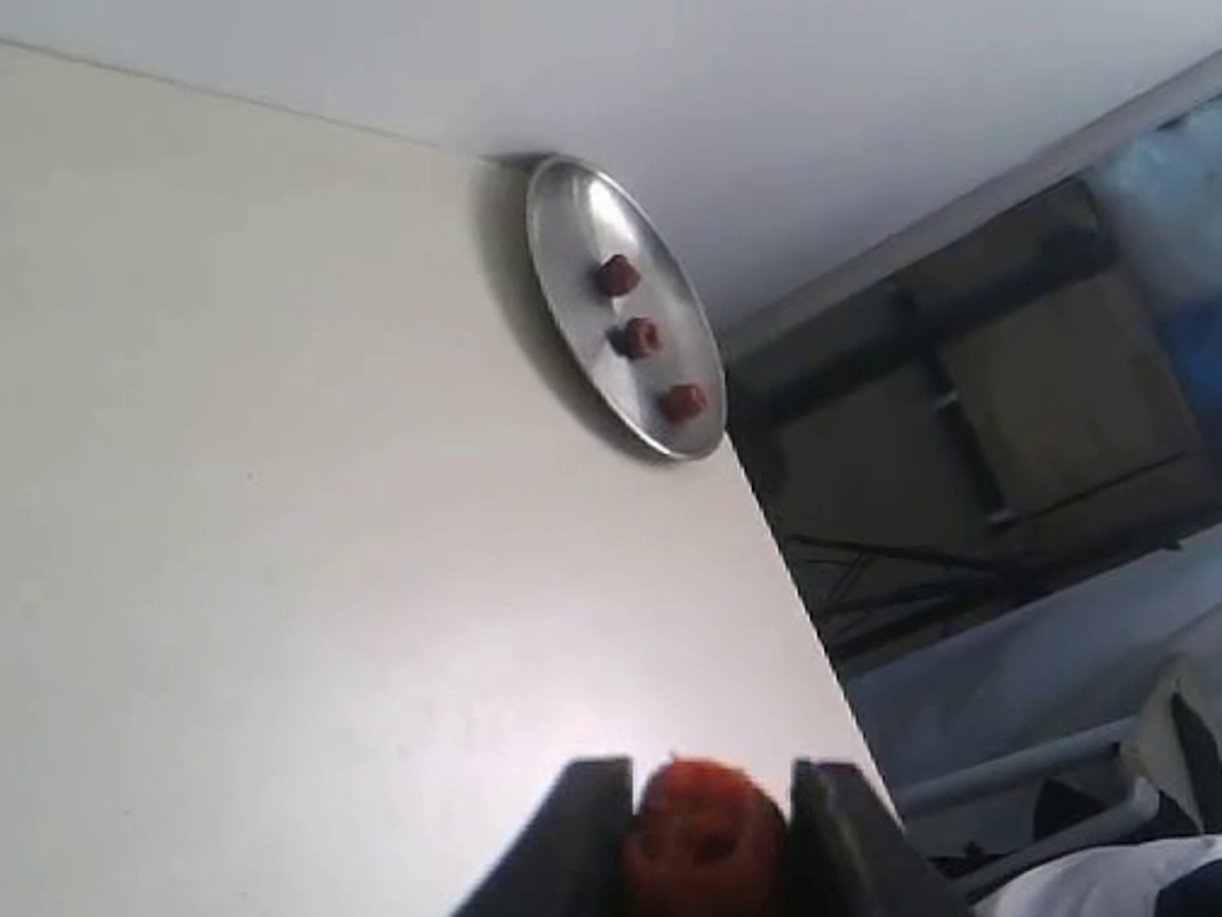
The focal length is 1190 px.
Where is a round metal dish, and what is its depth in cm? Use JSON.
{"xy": [585, 219], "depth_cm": 77.0}
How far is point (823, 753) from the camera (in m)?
0.76
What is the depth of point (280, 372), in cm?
48.6
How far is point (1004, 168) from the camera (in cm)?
130.9
